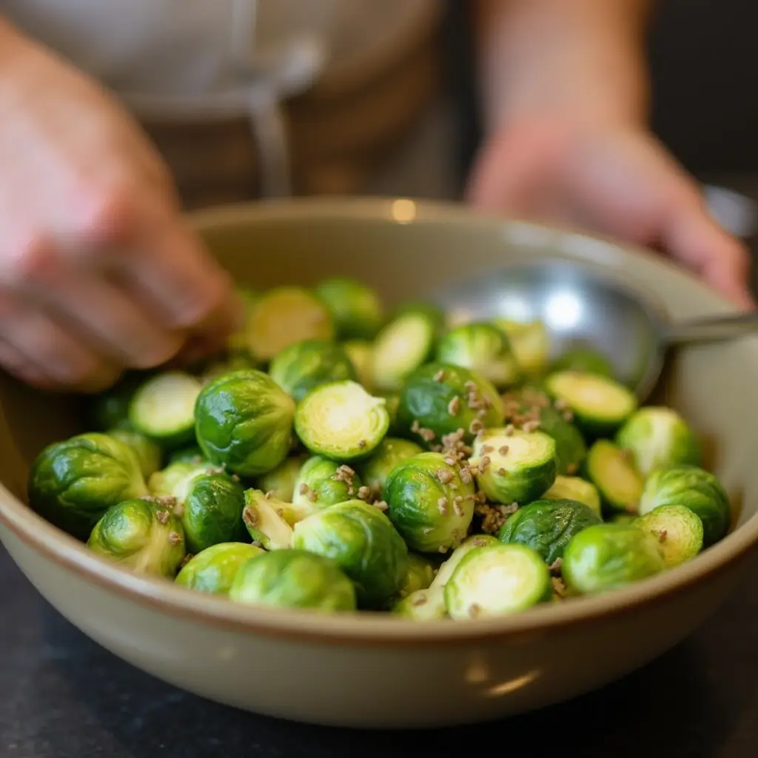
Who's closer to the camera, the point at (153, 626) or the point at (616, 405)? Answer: the point at (153, 626)
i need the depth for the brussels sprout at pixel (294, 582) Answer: 441 mm
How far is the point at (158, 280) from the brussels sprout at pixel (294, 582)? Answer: 143 mm
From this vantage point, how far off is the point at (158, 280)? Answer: 529 mm
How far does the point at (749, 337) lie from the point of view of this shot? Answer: 568 mm
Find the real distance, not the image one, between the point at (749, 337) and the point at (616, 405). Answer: 58 mm
